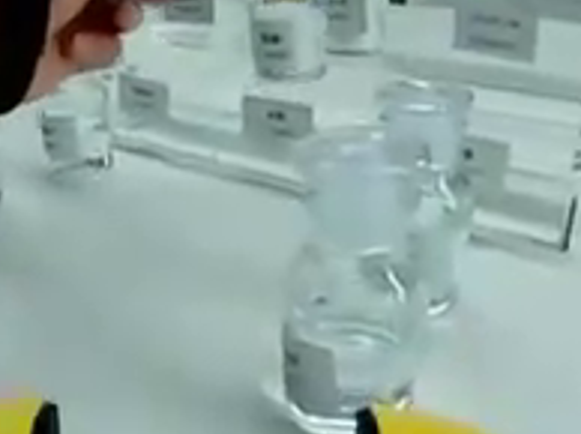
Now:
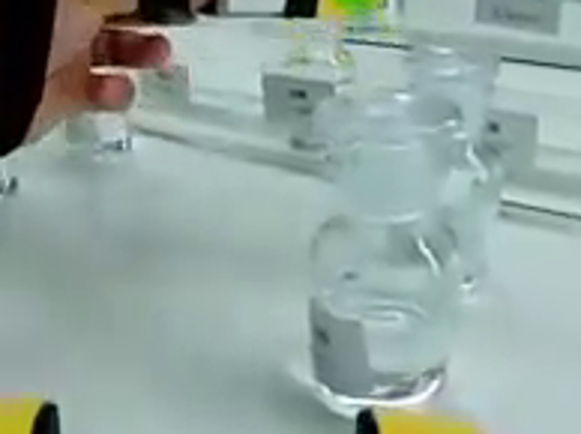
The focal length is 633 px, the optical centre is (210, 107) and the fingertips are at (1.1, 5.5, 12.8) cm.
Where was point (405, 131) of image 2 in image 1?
[377, 170]
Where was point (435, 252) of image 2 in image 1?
[403, 281]
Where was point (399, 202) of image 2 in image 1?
[369, 235]
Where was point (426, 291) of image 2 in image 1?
[395, 317]
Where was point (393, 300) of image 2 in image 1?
[363, 325]
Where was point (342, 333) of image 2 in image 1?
[312, 358]
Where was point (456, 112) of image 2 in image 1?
[427, 152]
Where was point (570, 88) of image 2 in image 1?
[544, 111]
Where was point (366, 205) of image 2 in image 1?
[337, 236]
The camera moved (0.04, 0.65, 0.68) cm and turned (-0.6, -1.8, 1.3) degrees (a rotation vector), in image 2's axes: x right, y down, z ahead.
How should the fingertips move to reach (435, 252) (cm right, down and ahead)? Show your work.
Same point in image 1: (403, 281)
Lens distortion: significant, but it mostly cancels in the depth
Corrected for the turn = (403, 281) rotated by (0.6, 1.8, -1.3) degrees = (428, 271)
Shift in y = 271 - 252 = 19 px
Pixels from centre = 271 - 107 = 164 px
Depth = (focal length · move down - pixels from centre · move ahead) / shift = (633 · 0.65 - 164 · 0.68) / 19 = (411.45 - 111.52) / 19 = 299.93 / 19 = 15.8 cm
Right of the camera ≈ 5.9 cm
Down from the camera ≈ 3.9 cm
Offset = (right, down, depth) - fingertips = (5.9, 3.9, 15.8) - (1.1, 5.5, 12.8) = (4.8, -1.6, 3.0) cm
Would the fingertips close on that exact spot? no
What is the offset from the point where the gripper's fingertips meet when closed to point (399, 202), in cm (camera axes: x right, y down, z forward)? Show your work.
Same point in image 1: (369, 235)
Lens distortion: small
Corrected for the turn = (369, 235) rotated by (0.6, 1.8, -1.3) degrees = (393, 225)
Shift in y = 225 - 202 = 23 px
Pixels from centre = 225 - 107 = 118 px
Depth = (focal length · move down - pixels from centre · move ahead) / shift = (633 · 0.65 - 118 · 0.68) / 23 = (411.45 - 80.24) / 23 = 331.21 / 23 = 14.4 cm
Right of the camera ≈ 4.5 cm
Down from the camera ≈ 2.3 cm
Offset = (right, down, depth) - fingertips = (4.5, 2.3, 14.4) - (1.1, 5.5, 12.8) = (3.4, -3.2, 1.6) cm
Would the fingertips close on that exact spot? no
